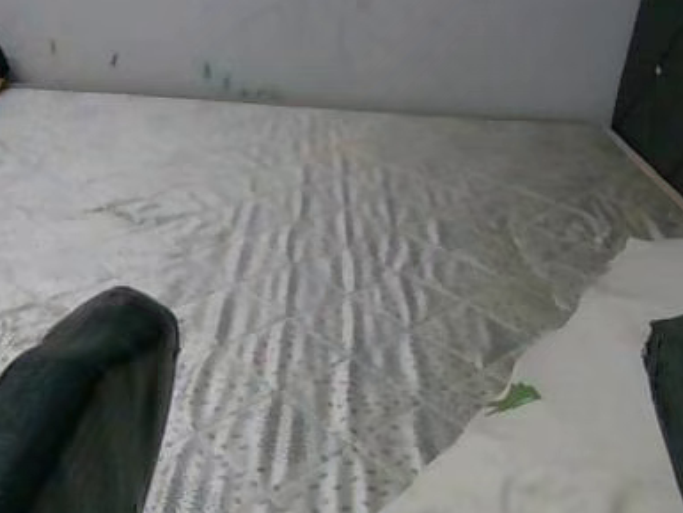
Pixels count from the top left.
Comparing how far the spot at pixel (64, 496) and the spot at pixel (572, 286) are from the camera, the nearer is the spot at pixel (64, 496).
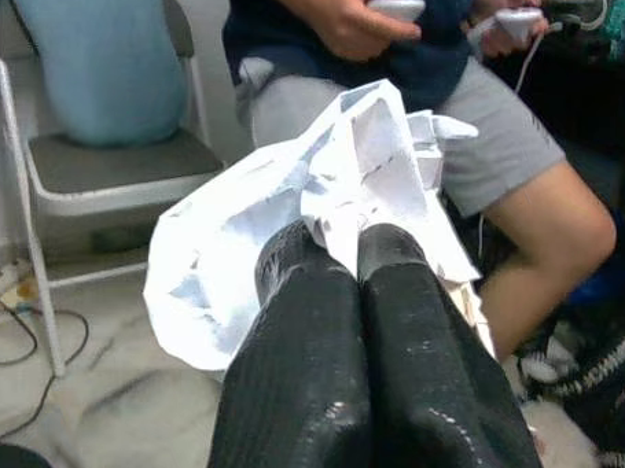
Comparing how far the spot at pixel (550, 264) and the spot at pixel (594, 3) are from the camera, the nearer is the spot at pixel (550, 264).
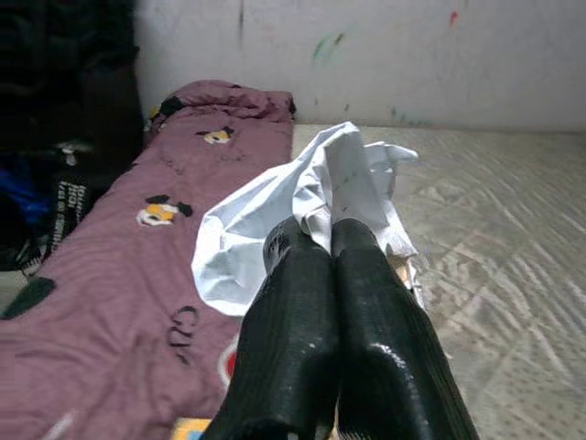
Comparing how far the crumpled white paper at (320, 196) and the spot at pixel (196, 356) are from the camera, the nearer is the crumpled white paper at (320, 196).
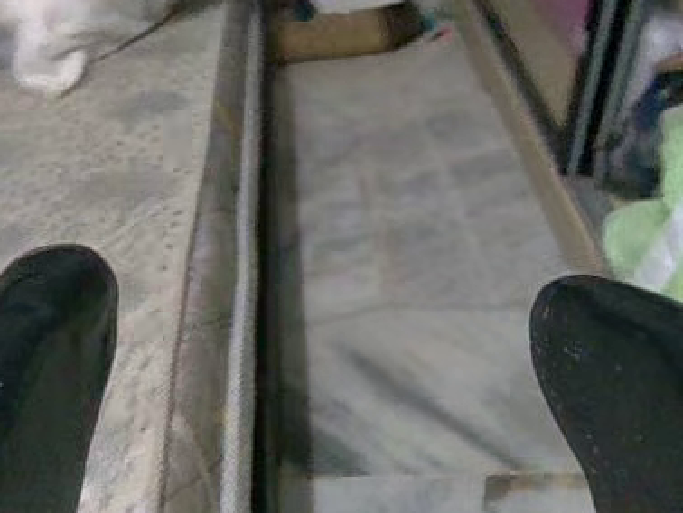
Comparing how far the spot at pixel (62, 138) and the spot at pixel (495, 436) are from the camera, the nearer is the spot at pixel (62, 138).
